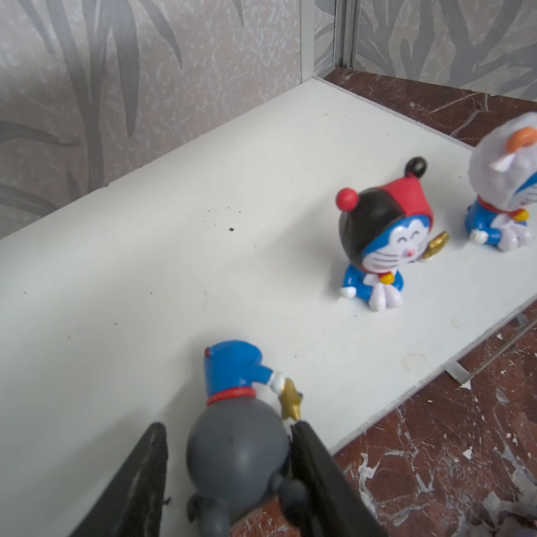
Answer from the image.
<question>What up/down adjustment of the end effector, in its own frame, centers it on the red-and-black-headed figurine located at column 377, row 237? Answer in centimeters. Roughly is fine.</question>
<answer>up by 5</answer>
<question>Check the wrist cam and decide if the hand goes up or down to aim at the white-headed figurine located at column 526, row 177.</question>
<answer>up</answer>
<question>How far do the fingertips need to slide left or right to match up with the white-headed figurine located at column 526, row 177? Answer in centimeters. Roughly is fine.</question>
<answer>right by 10</answer>
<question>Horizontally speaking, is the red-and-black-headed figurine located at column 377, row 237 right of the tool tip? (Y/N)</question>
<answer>Y</answer>
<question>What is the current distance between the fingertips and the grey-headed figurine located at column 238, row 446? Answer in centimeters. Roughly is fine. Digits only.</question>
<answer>2</answer>
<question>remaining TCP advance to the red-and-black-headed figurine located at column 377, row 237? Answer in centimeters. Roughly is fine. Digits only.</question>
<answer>3</answer>
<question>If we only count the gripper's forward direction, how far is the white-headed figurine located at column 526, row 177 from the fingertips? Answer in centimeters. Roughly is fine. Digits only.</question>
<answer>4</answer>
